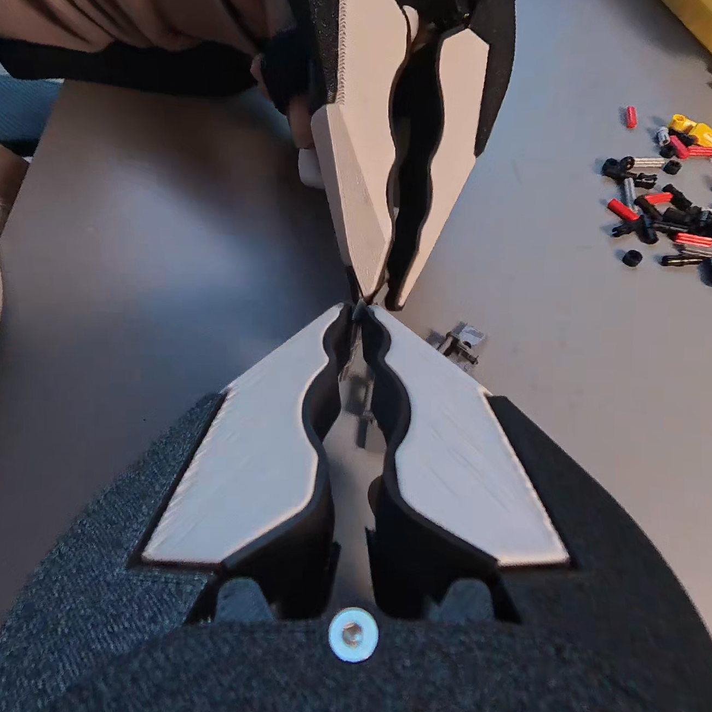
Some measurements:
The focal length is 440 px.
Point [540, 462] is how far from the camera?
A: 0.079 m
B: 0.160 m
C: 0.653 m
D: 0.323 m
A
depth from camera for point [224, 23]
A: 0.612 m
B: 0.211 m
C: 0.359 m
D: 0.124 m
B
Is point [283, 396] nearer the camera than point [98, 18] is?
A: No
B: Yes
B
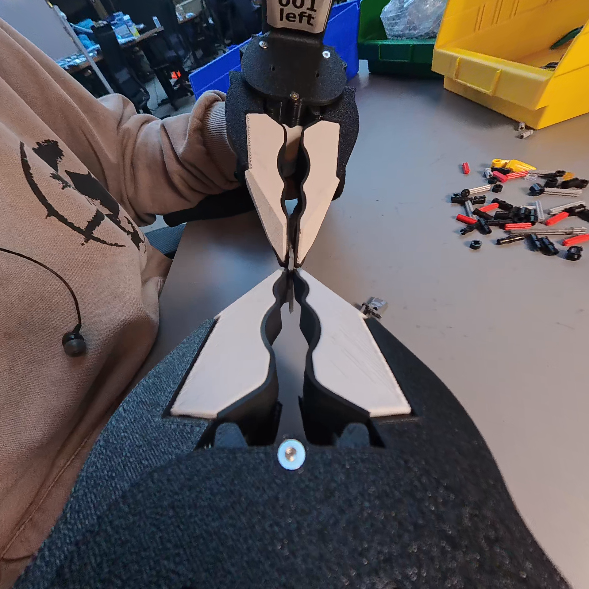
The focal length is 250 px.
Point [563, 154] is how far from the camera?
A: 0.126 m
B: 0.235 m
B
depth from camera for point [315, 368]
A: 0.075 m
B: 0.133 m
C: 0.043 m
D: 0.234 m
A
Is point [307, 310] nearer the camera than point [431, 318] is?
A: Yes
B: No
A
